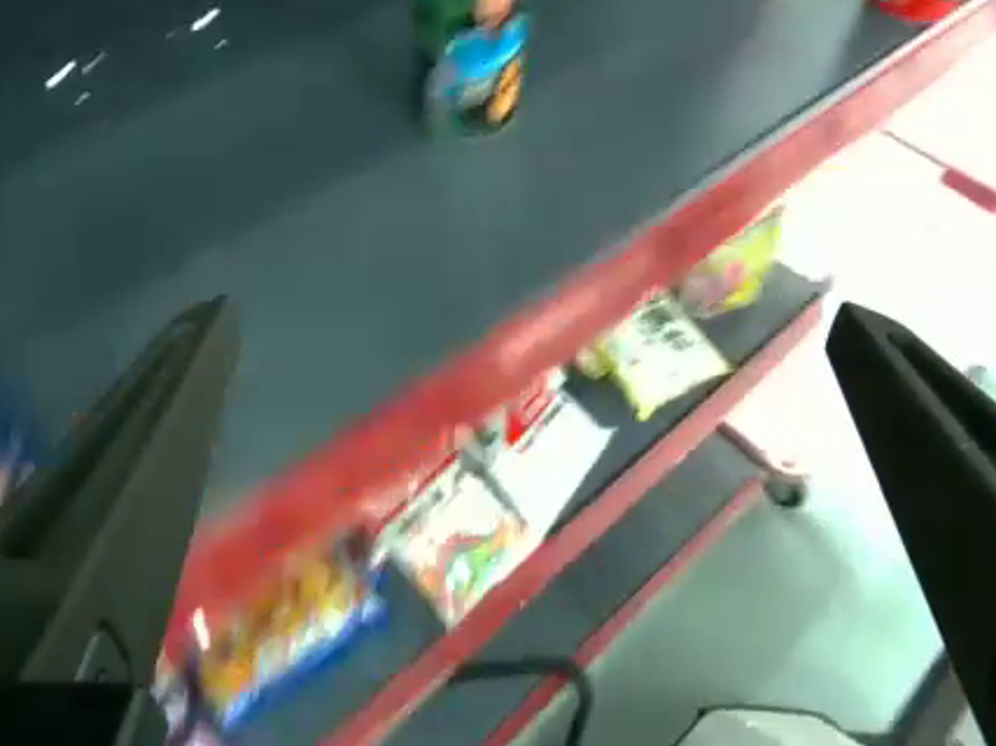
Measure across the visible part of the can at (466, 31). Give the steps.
True size ≈ 6.5 cm
Edges: (418, 31), (528, 31)
Apparent size = 528 - 418 = 110 px
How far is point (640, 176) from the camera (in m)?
0.463
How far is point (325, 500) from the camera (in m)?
0.351
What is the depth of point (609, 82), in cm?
52.7
